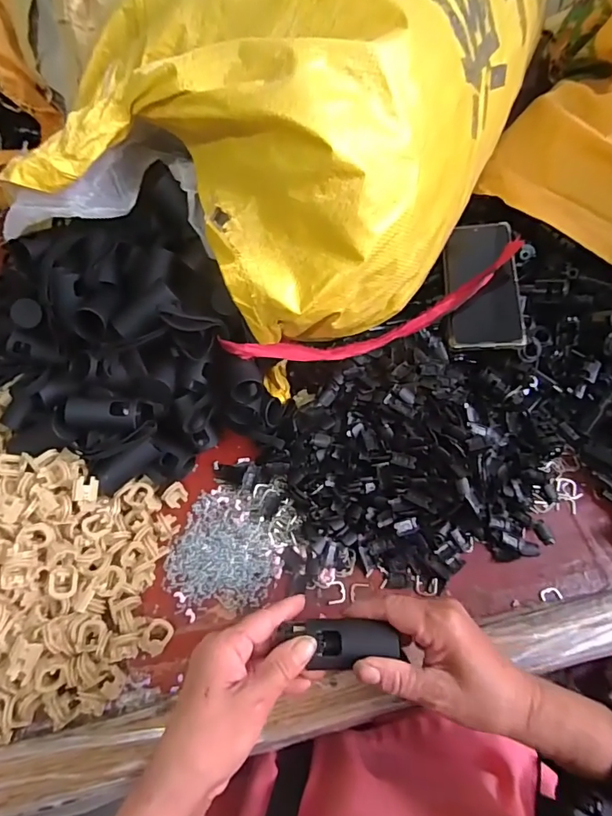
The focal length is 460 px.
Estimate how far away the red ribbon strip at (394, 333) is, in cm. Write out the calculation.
Edges: (223, 349), (521, 245)
Physical size ≈ 33.6 cm
Size in pixels = √((521 − 223)² + (349 − 245)²) = 316 px
Depth = focal length × physical size / size in pixels = 460 × 33.6 / 316 = 48.9 cm
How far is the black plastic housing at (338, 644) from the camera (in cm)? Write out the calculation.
Edges: (270, 643), (408, 643)
Physical size ≈ 9.1 cm
Size in pixels = 408 − 270 = 138 px
Depth = focal length × physical size / size in pixels = 460 × 9.1 / 138 = 30.3 cm
